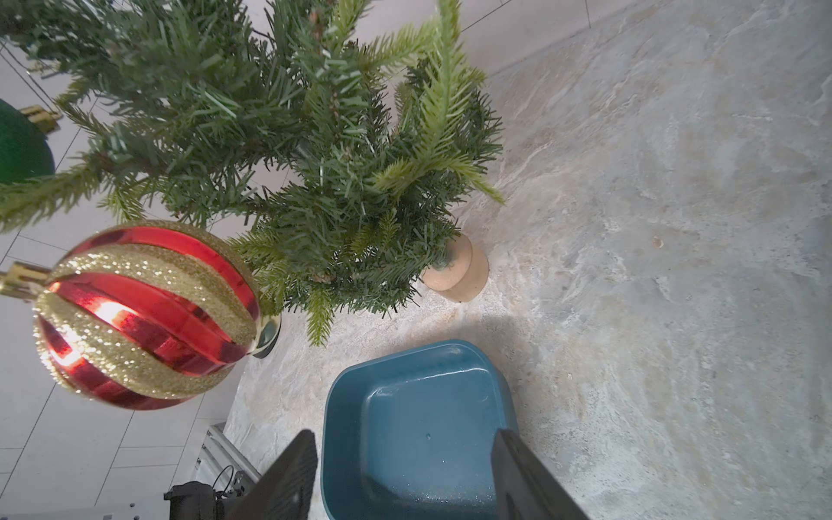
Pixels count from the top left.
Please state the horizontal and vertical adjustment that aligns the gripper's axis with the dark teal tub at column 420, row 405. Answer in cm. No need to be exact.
In the tool frame, pointing the fingers straight at the dark teal tub at column 420, row 405 calls for a shift of 2 centimetres right and 22 centimetres down.
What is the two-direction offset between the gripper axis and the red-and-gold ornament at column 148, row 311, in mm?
The sideways and vertical offset from the gripper's axis to the red-and-gold ornament at column 148, row 311 is 95 millimetres left and 29 millimetres up.
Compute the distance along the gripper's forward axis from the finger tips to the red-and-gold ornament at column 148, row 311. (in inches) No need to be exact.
1 inch along the approach axis.
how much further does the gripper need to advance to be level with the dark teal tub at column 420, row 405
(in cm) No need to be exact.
About 21 centimetres, forward only.
